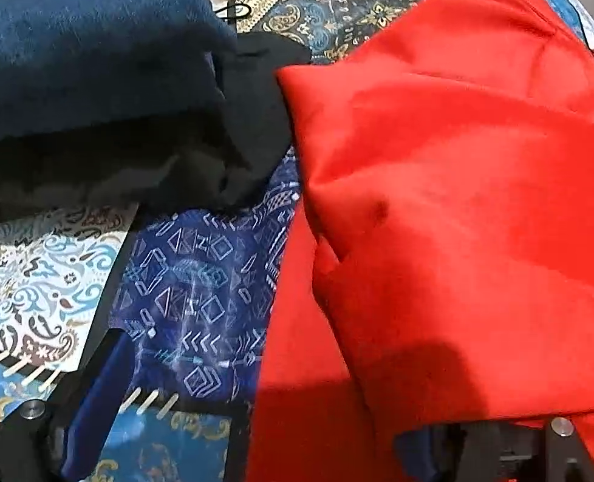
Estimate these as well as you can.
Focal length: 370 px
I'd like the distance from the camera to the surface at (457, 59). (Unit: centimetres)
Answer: about 18.8 cm
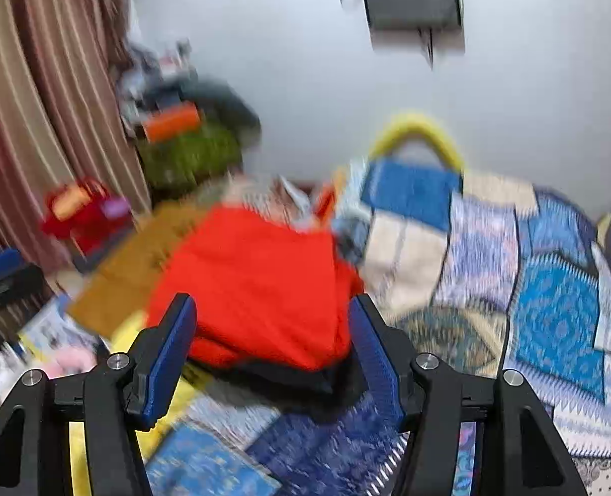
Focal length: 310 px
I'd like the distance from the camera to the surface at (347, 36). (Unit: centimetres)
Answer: about 111.8 cm
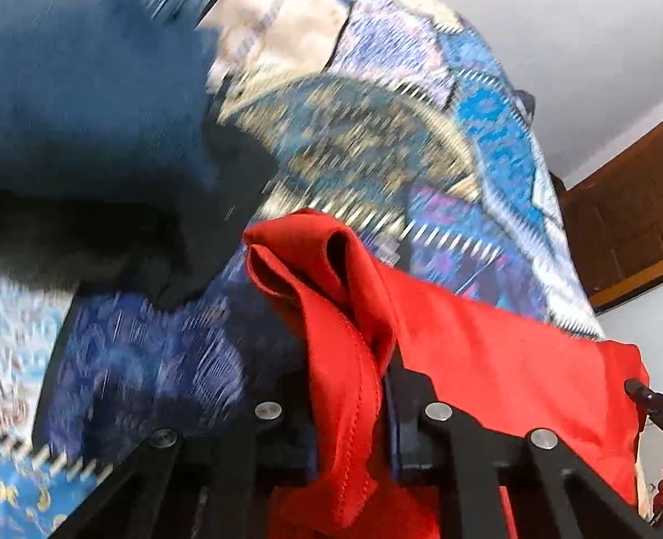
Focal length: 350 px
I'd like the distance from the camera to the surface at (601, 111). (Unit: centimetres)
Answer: about 130.1 cm
